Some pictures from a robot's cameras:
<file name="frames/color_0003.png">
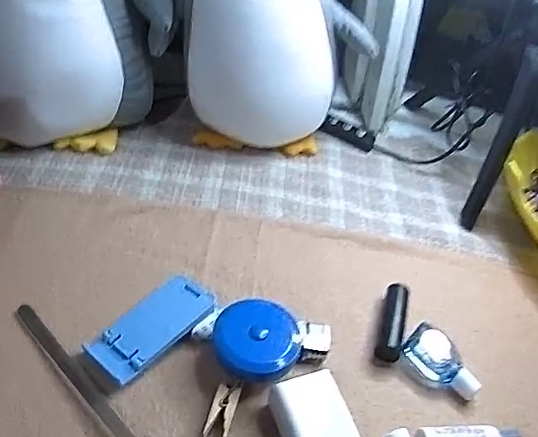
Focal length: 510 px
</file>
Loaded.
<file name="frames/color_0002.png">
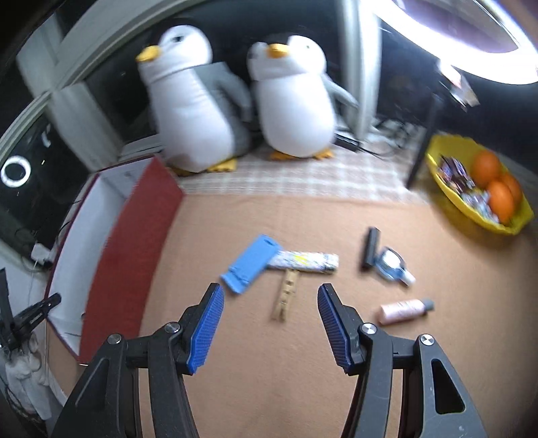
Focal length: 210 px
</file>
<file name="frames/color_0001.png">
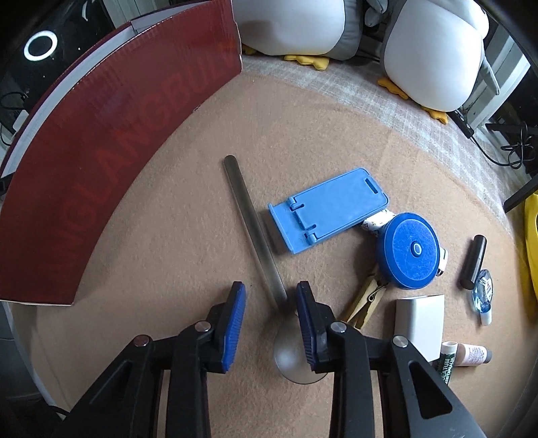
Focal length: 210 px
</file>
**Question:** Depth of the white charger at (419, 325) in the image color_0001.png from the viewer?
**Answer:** Approx. 10cm

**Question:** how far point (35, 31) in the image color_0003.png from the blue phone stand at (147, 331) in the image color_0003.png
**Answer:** Approx. 24cm

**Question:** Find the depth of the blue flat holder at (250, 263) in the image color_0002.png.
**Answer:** Approx. 25cm

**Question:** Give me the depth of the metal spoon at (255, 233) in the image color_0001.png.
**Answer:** Approx. 14cm

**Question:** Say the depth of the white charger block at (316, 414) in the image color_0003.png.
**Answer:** Approx. 25cm

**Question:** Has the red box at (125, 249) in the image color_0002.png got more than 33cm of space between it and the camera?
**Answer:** No

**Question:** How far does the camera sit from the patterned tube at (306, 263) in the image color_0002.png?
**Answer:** Approx. 24cm

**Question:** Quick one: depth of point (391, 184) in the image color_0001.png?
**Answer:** Approx. 14cm

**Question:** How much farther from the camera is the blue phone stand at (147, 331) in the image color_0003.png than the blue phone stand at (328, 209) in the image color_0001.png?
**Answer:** 15cm

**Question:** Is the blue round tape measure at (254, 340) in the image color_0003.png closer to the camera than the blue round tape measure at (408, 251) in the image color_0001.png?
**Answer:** No

